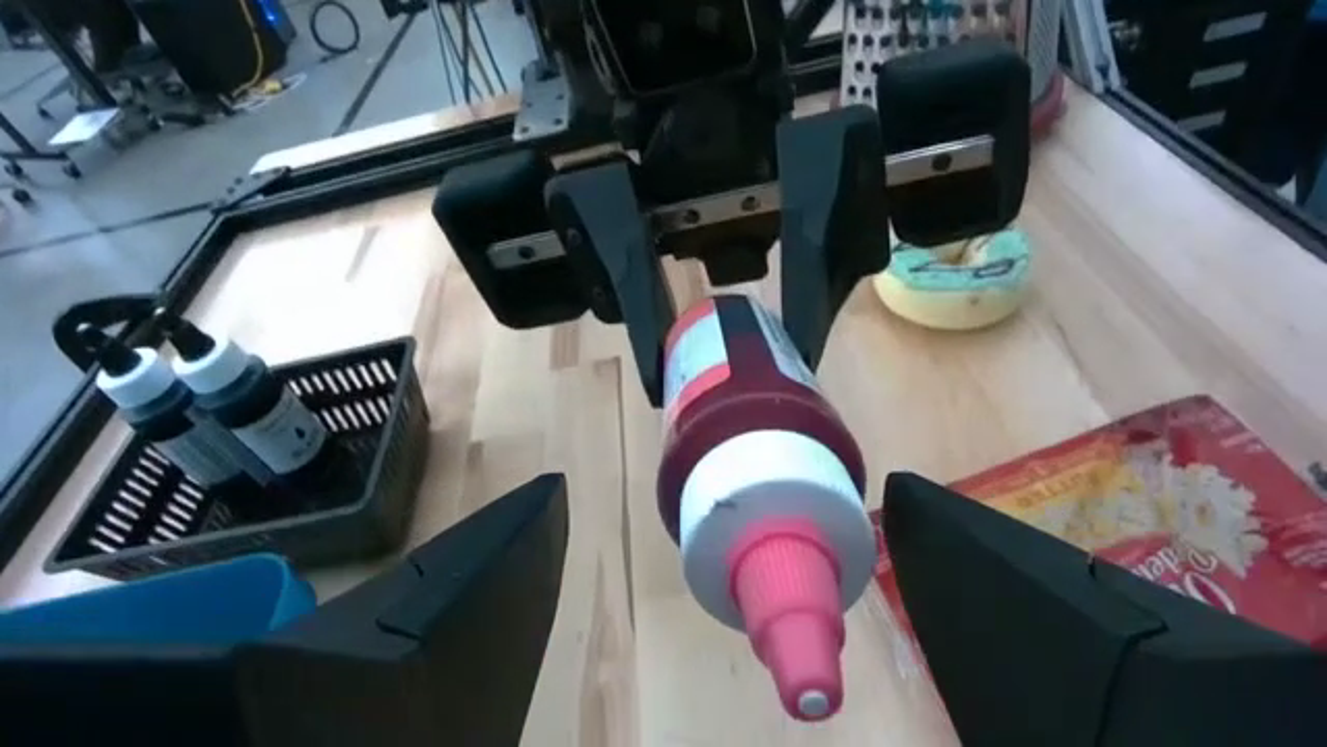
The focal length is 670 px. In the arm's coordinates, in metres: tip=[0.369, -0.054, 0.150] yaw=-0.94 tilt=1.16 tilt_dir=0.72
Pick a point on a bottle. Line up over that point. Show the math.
Bottle: at (761, 467)
Spot straight below the gripper: (731, 497)
Gap right in the image ≈ 0.007 m
Gap up in the image ≈ -0.010 m (measured parallel to the ground, though from here the point appears above the landing spot)
Image right, in the arm's axes = (cos(yaw), sin(yaw)) = (cos(-0.94), sin(-0.94)) = (0.590, -0.808)
Image up, in the arm's axes = (-sin(yaw), cos(yaw)) = (0.808, 0.590)
Move = gap right * image right + gap up * image up = 0.007 * (0.590, -0.808) + (-0.010) * (0.808, 0.590) = (-0.004, -0.012) m
New position = tip + move = (0.369, -0.054) + (-0.004, -0.012) = (0.365, -0.066) m
Distance to move = sqrt((-0.004)^2 + (-0.012)^2) = 0.013 m
Lined up to begin with (within 0.02 m)? 0.013 < 0.02, so yes
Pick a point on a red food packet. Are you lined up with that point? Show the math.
Red food packet: at (1168, 490)
Spot straight below the gripper: (731, 497)
Gap right in the image ≈ 0.151 m
Gap up in the image ≈ 0.086 m
Image right, in the arm's axes = (cos(yaw), sin(yaw)) = (cos(-0.94), sin(-0.94)) = (0.590, -0.808)
Image up, in the arm's axes = (-sin(yaw), cos(yaw)) = (0.808, 0.590)
Move = gap right * image right + gap up * image up = 0.151 * (0.590, -0.808) + 0.086 * (0.808, 0.590) = (0.159, -0.071) m
New position = tip + move = (0.369, -0.054) + (0.159, -0.071) = (0.528, -0.125) m
Distance to move = sqrt(0.159^2 + (-0.071)^2) = 0.174 m
Lined up (within 0.02 m)? 0.174 >= 0.02, so no
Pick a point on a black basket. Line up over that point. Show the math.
Black basket: at (154, 526)
Spot straight below the gripper: (731, 497)
Gap right in the image ≈ -0.308 m
Gap up in the image ≈ 0.124 m (measured parallel to the ground, though from here the point appears below the landing spot)
Image right, in the arm's axes = (cos(yaw), sin(yaw)) = (cos(-0.94), sin(-0.94)) = (0.590, -0.808)
Image up, in the arm's axes = (-sin(yaw), cos(yaw)) = (0.808, 0.590)
Move = gap right * image right + gap up * image up = -0.308 * (0.590, -0.808) + 0.124 * (0.808, 0.590) = (-0.082, 0.322) m
New position = tip + move = (0.369, -0.054) + (-0.082, 0.322) = (0.287, 0.268) m
Distance to move = sqrt((-0.082)^2 + 0.322^2) = 0.332 m
Lined up to begin with (within 0.02 m)? 0.332 >= 0.02, so no
